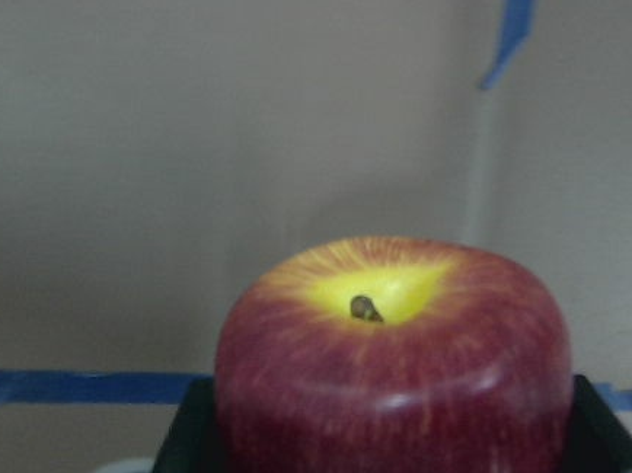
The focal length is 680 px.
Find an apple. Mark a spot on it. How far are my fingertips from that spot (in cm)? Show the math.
Where the fingertips would meet: pixel (385, 403), depth ≈ 16.0 cm
Apple: pixel (395, 368), depth ≈ 12.5 cm
Forward = object depth - fingertip depth = 12.5 - 16.0 = -3.5 cm
Right of the fingertips ≈ -0.1 cm
Down from the fingertips ≈ -1.9 cm
Straight-line distance = √(forward² + right² + down²) = √((-3.5)² + (-0.1)² + (-1.9)²) = 4.0 cm
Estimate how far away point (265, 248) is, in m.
0.208
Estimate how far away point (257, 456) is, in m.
0.127
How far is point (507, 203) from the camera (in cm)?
21.8
